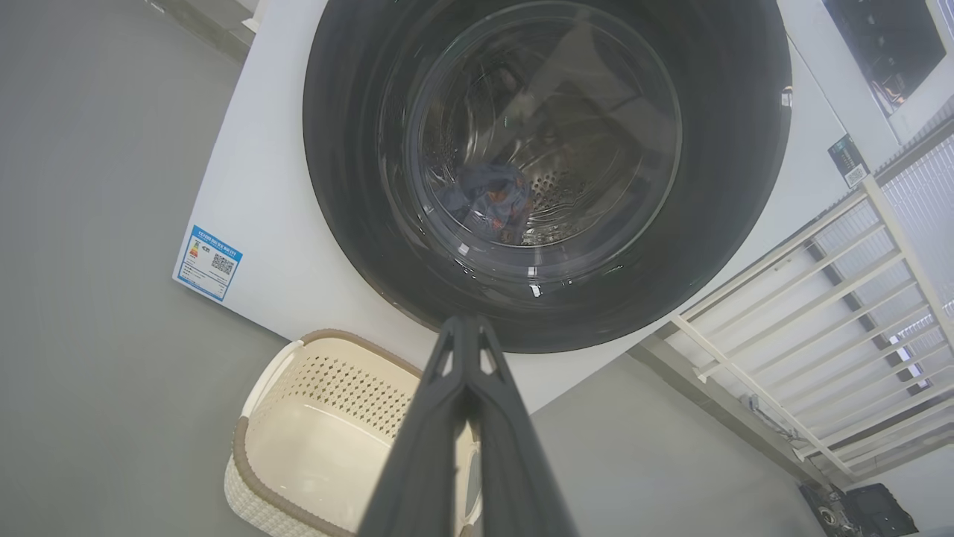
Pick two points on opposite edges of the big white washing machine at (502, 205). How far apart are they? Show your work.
Physical size ≈ 73.7 cm
Edges: (194, 205), (829, 205)
Size in the image = 829 − 194 = 635 px
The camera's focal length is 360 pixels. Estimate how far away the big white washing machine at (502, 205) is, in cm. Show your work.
Distance = focal length × physical size / size in the image = 360 × 73.7 / 635 = 41.8 cm
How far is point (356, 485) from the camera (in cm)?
48.4
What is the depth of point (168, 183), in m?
0.607
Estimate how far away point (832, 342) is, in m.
1.270
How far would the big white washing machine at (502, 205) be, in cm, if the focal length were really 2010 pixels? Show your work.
Distance = focal length × physical size / size in the image = 2010 × 73.7 / 635 = 233.3 cm
